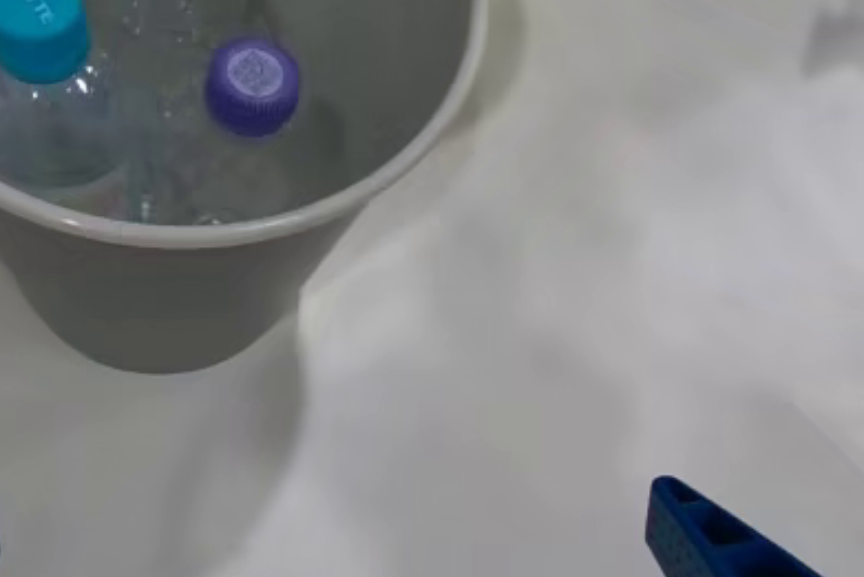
need width of the purple screw cap
Answer:
3.1 cm
Can you measure the purple screw cap seen at (255, 87) to the blue-capped bottle seen at (36, 23)?
Answer:
7.1 cm
